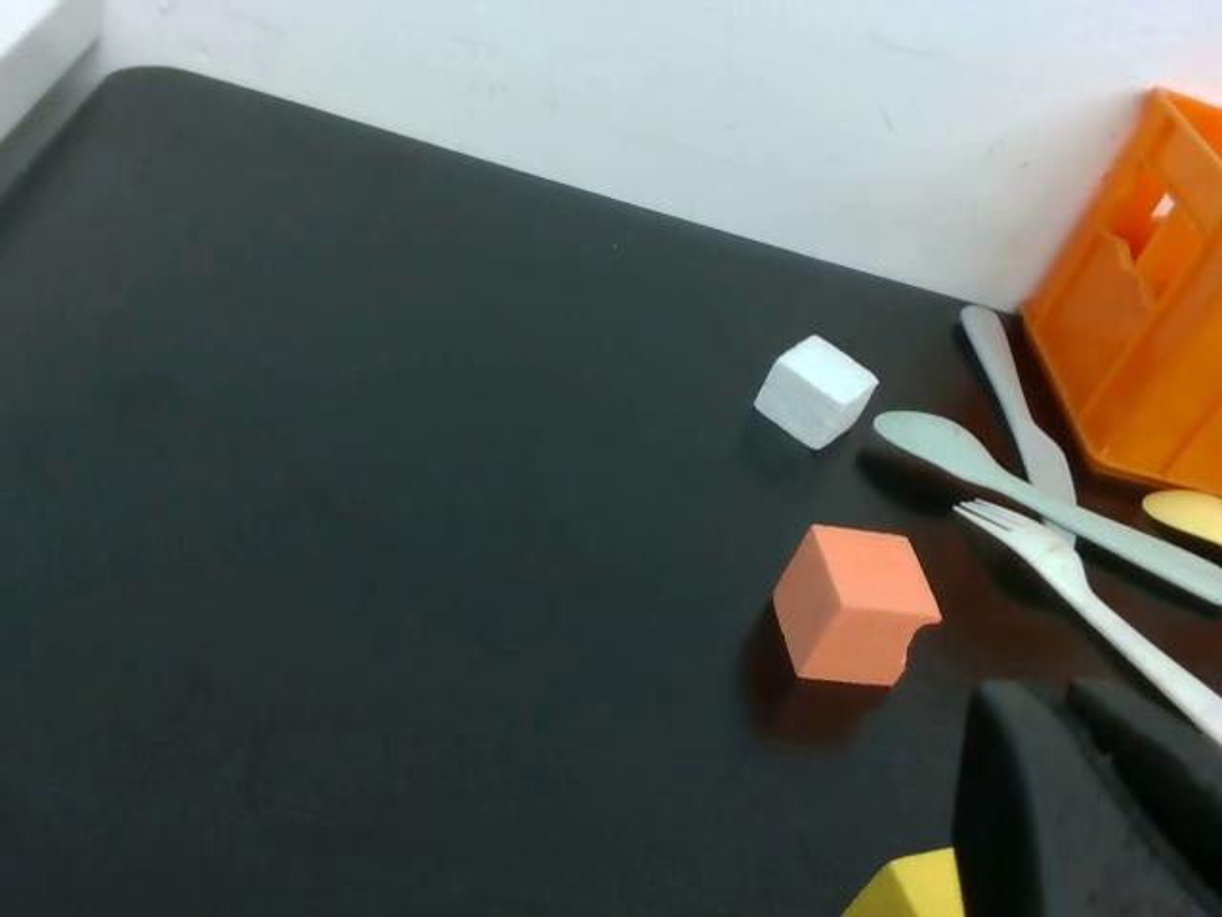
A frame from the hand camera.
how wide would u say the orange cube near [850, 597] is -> 58 millimeters
